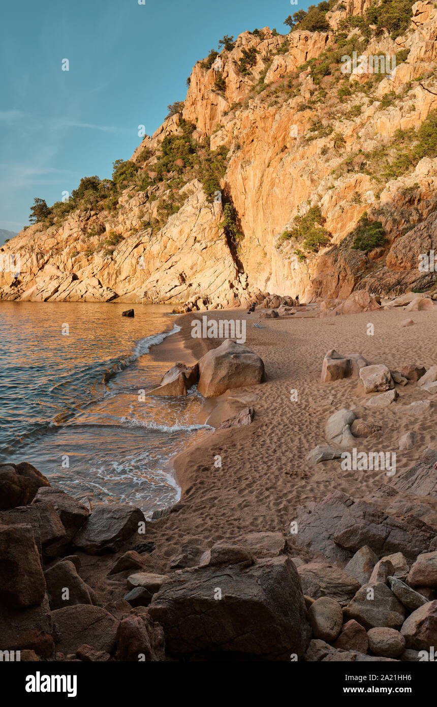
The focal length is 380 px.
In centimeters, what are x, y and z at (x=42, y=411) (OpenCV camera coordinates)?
(-598, 196, 1277)

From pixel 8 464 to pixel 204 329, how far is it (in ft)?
79.1

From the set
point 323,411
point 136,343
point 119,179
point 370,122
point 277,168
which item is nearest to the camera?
point 323,411

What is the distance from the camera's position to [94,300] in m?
64.9

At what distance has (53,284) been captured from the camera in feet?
217

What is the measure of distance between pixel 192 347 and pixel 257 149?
42588 mm

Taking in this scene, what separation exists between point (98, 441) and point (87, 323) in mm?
28231

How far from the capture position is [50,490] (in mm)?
5945

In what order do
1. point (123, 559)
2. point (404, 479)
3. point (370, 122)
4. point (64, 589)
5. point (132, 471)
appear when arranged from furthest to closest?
point (370, 122)
point (132, 471)
point (404, 479)
point (123, 559)
point (64, 589)

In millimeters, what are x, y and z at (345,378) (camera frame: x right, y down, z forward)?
(4114, 797, 12125)

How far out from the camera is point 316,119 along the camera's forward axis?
1818 inches

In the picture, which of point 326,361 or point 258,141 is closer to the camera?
point 326,361

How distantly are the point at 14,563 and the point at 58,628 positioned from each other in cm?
74

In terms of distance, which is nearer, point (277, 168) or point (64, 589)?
point (64, 589)

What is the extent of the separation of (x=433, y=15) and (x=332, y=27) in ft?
66.7

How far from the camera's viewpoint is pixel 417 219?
3191 cm

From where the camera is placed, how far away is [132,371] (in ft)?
59.9

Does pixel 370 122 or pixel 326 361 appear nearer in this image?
pixel 326 361

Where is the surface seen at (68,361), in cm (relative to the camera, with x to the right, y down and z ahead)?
(-798, 45, 2000)

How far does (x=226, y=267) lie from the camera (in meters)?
56.7

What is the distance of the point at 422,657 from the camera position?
3082 millimetres

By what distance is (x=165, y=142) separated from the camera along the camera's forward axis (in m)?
72.2

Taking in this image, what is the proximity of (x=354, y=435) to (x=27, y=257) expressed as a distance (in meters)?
74.4
